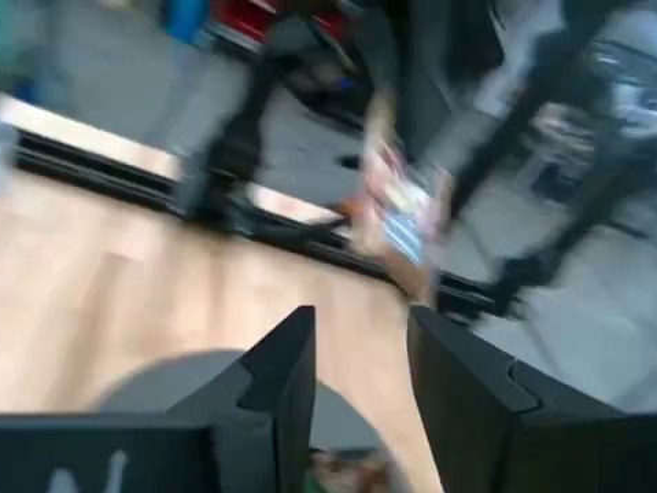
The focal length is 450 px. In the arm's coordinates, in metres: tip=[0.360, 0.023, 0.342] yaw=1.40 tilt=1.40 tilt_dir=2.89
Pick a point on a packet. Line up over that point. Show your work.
Packet: at (403, 191)
Where the gripper would land: below the image
Gap right in the image ≈ 0.024 m
Gap up in the image ≈ 0.096 m
Image right, in the arm's axes = (cos(yaw), sin(yaw)) = (cos(1.40), sin(1.40)) = (0.170, 0.985)
Image up, in the arm's axes = (-sin(yaw), cos(yaw)) = (-0.985, 0.170)
Move = gap right × image right + gap up × image up = 0.024 × (0.170, 0.985) + 0.096 × (-0.985, 0.170) = (-0.090, 0.040) m
Goal = tip + move = (0.360, 0.023) + (-0.090, 0.040) = (0.270, 0.063) m
Length of the move = √((-0.090)² + 0.040²) = 0.098 m
Lined up before the move (within 0.02 m)? 0.098 ≥ 0.02, so no
